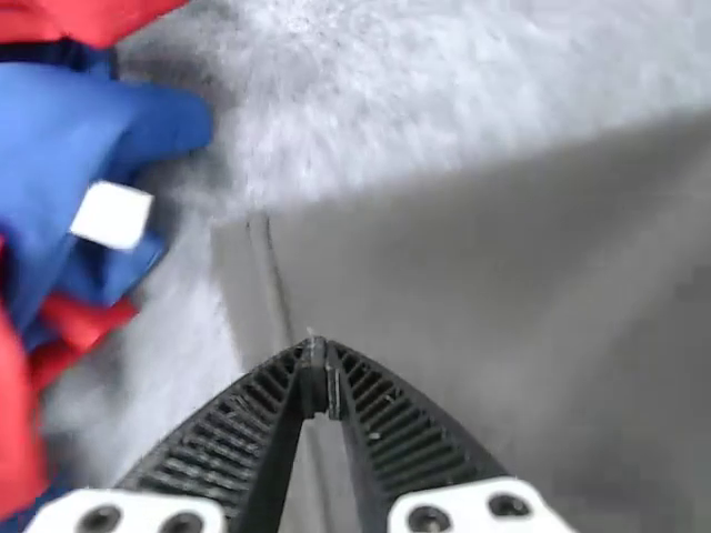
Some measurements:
> What's the as-the-crow-flies distance from the blue shirt at (78, 134) to the white tag at (111, 213) in millimeters?
21 mm
> From where this photo was taken, how far away is the blue shirt at (78, 134) in millimeters?
126 mm
> What depth would a depth sensor at the camera report for the white tag at (111, 213) in millimeters?
133 mm
> Checking: how far is pixel (633, 291) from my camera right now in millimeters?
163 mm
> Is it pixel (33, 159) or pixel (443, 194) that's farther from the camera?
Pixel (443, 194)
> Has pixel (221, 104) got more than 70 mm of space between it and the camera? Return a boolean.
True
> Depth to pixel (20, 308), please. Report lengths in millimeters.
136 mm
